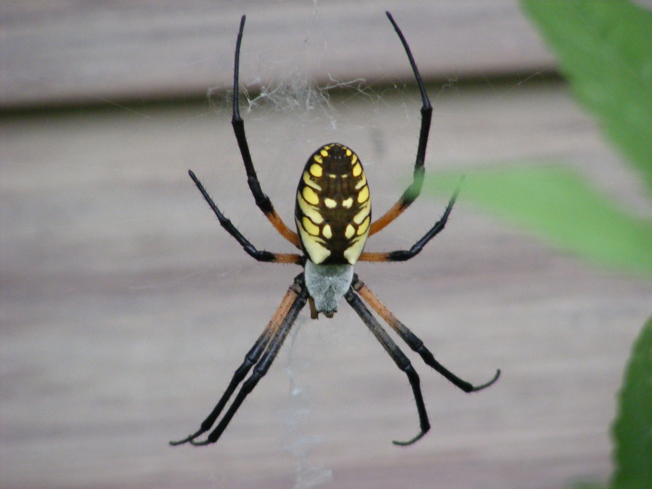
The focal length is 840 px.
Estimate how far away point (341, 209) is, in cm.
10.5
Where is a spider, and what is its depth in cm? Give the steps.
Position in the image: (329, 256)
Endpoints: (212, 442), (388, 12)
Span in the image = sqrt((388 - 212)**2 + (442 - 12)**2) = 465 px
Actual span ~ 6.4 cm
Depth = focal length * actual span / span in the image = 840 * 6.4 / 465 = 11.6 cm
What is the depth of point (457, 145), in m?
0.141
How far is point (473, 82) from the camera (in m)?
0.137
